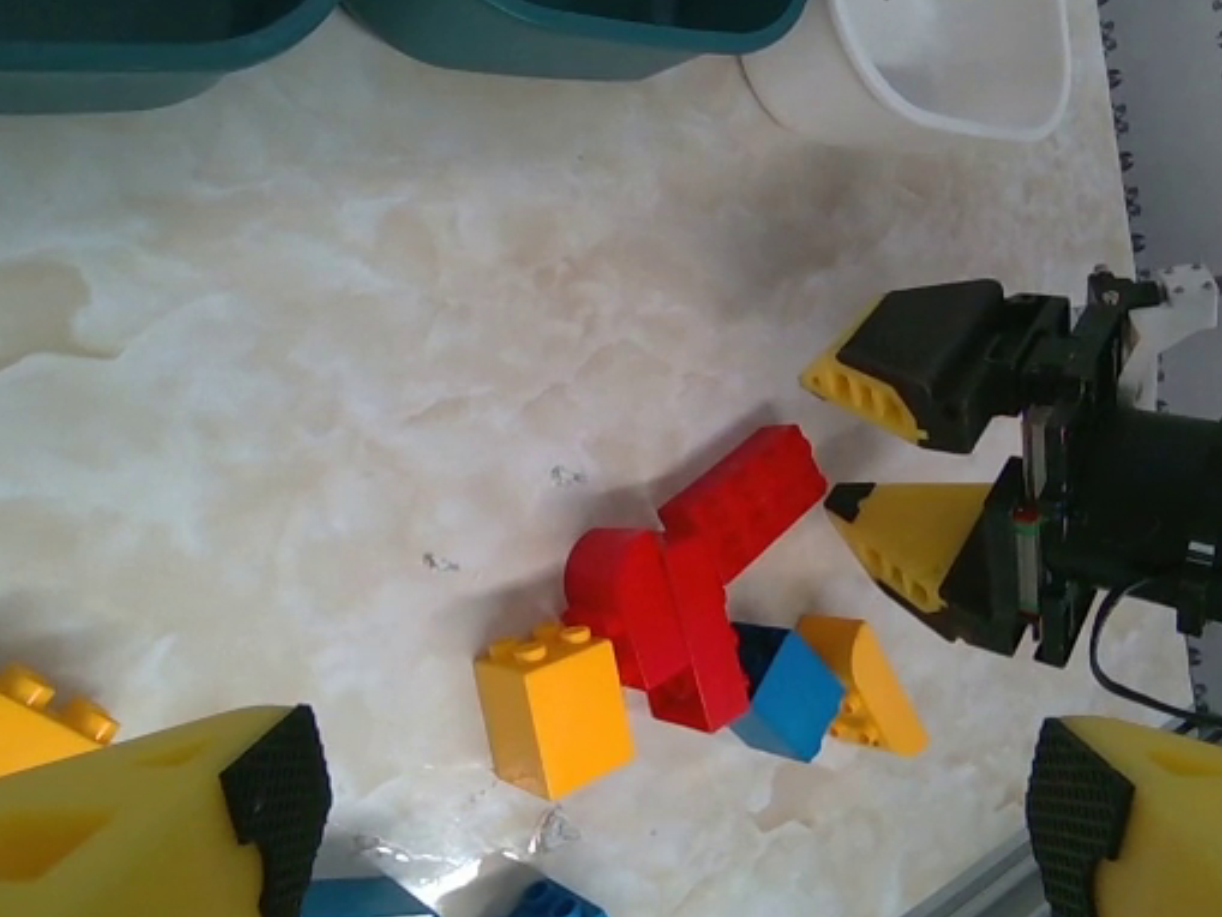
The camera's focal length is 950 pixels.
the yellow brick seen at (550, 687) aperture needed:
4 centimetres
the red lego seen at (764, 488) compared to the yellow brick seen at (550, 687), nearer:
the yellow brick
the blue lego seen at (795, 692) camera distance:
33 centimetres
